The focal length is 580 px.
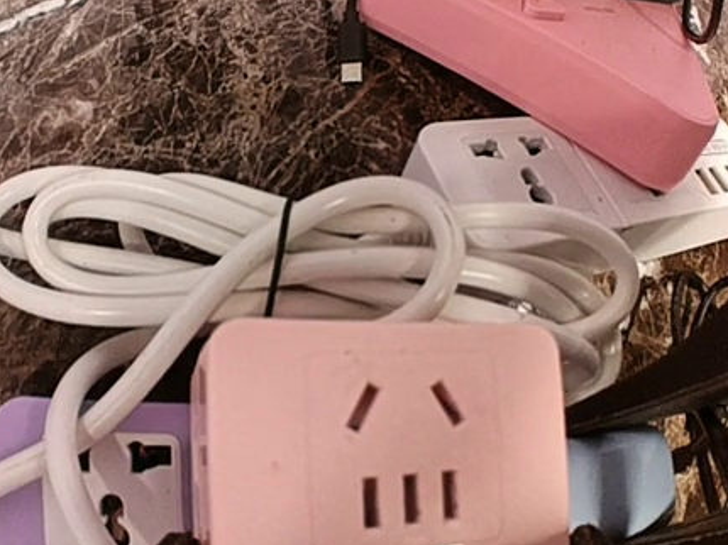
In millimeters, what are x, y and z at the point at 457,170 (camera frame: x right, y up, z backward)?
(27, 29, -163)

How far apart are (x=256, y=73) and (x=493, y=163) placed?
0.086m

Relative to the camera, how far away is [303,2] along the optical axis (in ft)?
0.660

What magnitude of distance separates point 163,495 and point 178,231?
0.209 feet

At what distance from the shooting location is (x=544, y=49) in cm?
16.5

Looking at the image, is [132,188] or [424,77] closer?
[132,188]

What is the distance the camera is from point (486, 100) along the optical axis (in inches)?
8.49

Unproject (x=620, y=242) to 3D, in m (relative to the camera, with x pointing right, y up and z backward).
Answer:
(0.068, 0.008, -0.143)

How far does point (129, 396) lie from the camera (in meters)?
0.119

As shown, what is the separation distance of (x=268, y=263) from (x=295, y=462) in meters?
0.064

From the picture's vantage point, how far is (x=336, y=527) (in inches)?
3.01

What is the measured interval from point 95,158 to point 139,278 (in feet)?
0.189

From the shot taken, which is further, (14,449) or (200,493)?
(14,449)

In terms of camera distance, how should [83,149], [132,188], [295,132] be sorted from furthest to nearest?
[295,132] → [83,149] → [132,188]

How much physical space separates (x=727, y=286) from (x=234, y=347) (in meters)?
0.226

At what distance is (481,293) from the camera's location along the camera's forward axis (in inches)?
5.65

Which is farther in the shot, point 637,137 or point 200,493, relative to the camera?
point 637,137

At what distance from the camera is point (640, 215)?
170 millimetres

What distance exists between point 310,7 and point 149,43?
0.062m

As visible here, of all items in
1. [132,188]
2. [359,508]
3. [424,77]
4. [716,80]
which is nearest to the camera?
[359,508]

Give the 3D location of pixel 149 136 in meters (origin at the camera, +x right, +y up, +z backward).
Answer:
(-0.068, 0.043, -0.173)

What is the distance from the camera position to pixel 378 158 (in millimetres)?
195

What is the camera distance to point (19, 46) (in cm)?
16.5
